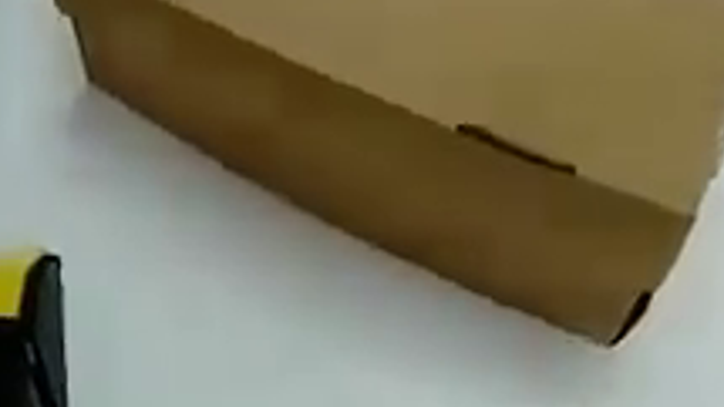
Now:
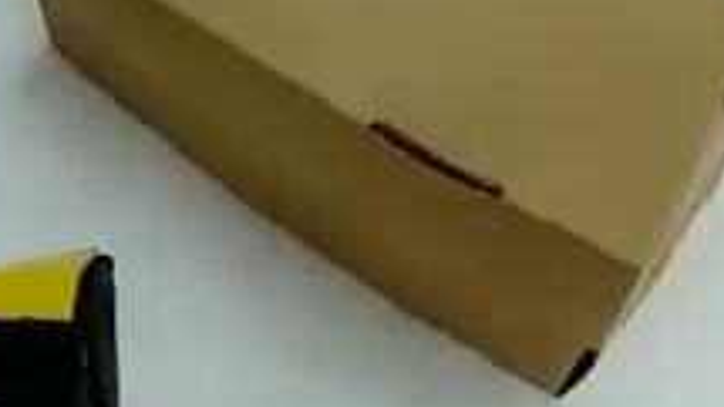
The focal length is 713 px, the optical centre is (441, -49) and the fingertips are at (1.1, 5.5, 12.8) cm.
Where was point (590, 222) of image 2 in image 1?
[646, 184]
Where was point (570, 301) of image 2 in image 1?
[627, 256]
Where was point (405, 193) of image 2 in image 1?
[466, 182]
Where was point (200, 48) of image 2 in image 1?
[274, 75]
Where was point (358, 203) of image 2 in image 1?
[414, 197]
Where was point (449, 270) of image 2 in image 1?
[505, 246]
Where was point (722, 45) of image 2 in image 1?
[718, 38]
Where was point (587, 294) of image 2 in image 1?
[644, 248]
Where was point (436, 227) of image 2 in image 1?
[494, 209]
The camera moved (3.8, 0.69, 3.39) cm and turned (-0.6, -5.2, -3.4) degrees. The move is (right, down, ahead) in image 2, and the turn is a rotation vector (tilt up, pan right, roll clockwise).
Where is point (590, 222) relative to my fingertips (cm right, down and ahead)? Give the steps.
In image 1: (646, 184)
Lens distortion: large, but it mostly cancels out here
With the camera's turn undone = (646, 184) rotated by (0.6, 5.2, 3.4) degrees = (703, 197)
Shift in x = 703 − 590 = 113 px
Pixels from centre = 703 − 441 = 262 px
Depth = (focal length × move right − pixels from centre × move ahead) / shift = (713 × 3.8 − 262 × 3.39) / 113 = (2709.4 − 888.18) / 113 = 1821.22 / 113 = 16.1 cm
Right of the camera ≈ 3.6 cm
Down from the camera ≈ 6.6 cm
Offset = (right, down, depth) − fingertips = (3.6, 6.6, 16.1) − (1.1, 5.5, 12.8) = (2.5, 1.1, 3.3) cm
Is that point where the fingertips would close? no
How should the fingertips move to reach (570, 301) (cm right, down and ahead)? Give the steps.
In image 1: (627, 256)
Lens distortion: large, but it mostly cancels out here
With the camera's turn undone = (627, 256) rotated by (0.6, 5.2, 3.4) degrees = (678, 268)
Shift in x = 678 − 570 = 108 px
Pixels from centre = 678 − 441 = 237 px
Depth = (focal length × move right − pixels from centre × move ahead) / shift = (713 × 3.8 − 237 × 3.39) / 108 = (2709.4 − 803.43) / 108 = 1905.97 / 108 = 17.6 cm
Right of the camera ≈ 3.6 cm
Down from the camera ≈ 9.6 cm
Offset = (right, down, depth) − fingertips = (3.6, 9.6, 17.6) − (1.1, 5.5, 12.8) = (2.5, 4.1, 4.8) cm
Is that point where the fingertips would close? no
